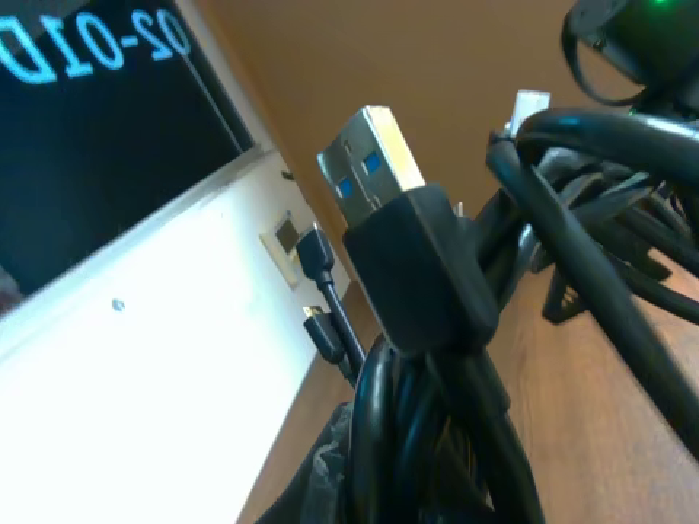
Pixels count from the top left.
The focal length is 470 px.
[request] How far back from the lens is the spot at pixel (548,31)?
[reply] 83 cm.
[request] How far back from the lens is the spot at pixel (437,144)?
[reply] 99 cm.
[request] How far back from the lens is the spot at pixel (207,220)?
[reply] 82 cm.
